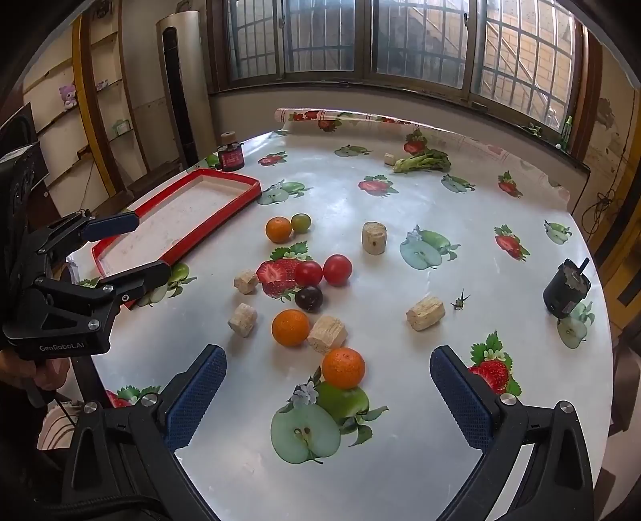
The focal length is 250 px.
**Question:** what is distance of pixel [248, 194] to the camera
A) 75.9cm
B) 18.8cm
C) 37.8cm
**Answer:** C) 37.8cm

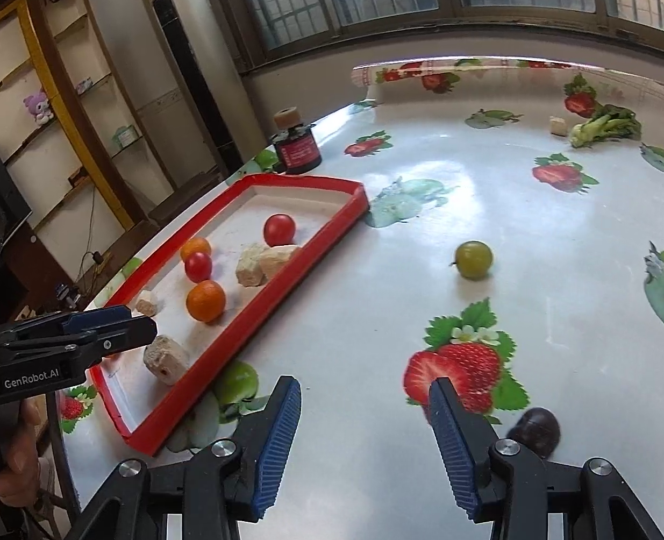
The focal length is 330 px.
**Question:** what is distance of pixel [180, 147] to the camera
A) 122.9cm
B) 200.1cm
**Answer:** B) 200.1cm

